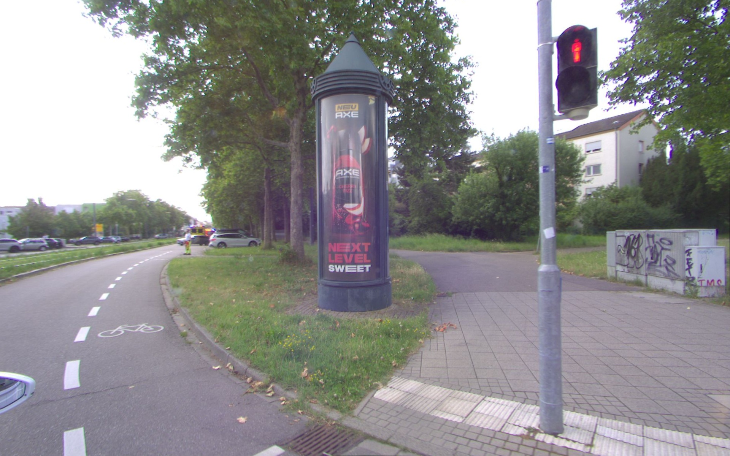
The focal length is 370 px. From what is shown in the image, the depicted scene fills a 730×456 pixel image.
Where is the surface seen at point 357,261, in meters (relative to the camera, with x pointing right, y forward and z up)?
(-0.15, 7.09, -0.49)

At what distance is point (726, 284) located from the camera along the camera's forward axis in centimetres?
801

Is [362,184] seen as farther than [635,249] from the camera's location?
No

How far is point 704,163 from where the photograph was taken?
120ft

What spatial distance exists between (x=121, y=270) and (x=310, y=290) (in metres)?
10.0

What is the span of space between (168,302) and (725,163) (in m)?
50.3

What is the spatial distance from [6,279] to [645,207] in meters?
46.0

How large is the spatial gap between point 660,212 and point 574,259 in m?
31.0

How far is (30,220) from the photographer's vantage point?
6235 centimetres

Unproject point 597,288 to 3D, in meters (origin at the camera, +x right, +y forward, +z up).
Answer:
(5.92, 9.53, -1.33)

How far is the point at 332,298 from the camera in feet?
23.4

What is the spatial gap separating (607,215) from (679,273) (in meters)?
32.0

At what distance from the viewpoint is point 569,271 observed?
510 inches

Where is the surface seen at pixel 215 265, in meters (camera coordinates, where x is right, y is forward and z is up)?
(-6.01, 15.01, -1.17)

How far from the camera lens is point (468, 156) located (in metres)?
45.1

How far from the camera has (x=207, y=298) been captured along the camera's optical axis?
789cm

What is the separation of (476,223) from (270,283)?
873 inches

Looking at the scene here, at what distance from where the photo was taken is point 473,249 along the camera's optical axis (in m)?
23.8

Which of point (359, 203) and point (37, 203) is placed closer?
point (359, 203)

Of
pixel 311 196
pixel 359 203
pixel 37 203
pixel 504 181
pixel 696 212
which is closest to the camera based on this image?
pixel 359 203

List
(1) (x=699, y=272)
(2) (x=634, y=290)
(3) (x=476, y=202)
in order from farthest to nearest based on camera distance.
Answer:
1. (3) (x=476, y=202)
2. (2) (x=634, y=290)
3. (1) (x=699, y=272)

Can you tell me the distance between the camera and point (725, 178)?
34.8 metres
